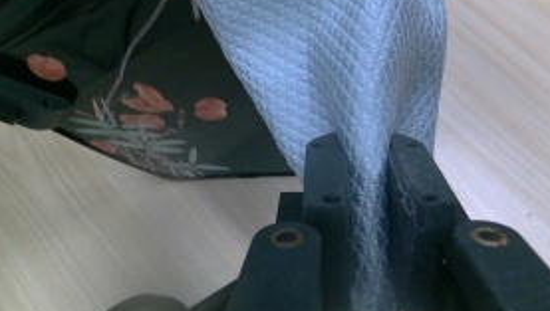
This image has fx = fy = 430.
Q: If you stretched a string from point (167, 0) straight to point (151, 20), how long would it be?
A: Roughly 1.2 cm in a straight line.
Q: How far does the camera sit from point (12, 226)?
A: Roughly 29.9 cm.
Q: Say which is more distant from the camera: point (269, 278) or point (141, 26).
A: Point (141, 26) lies farther out.
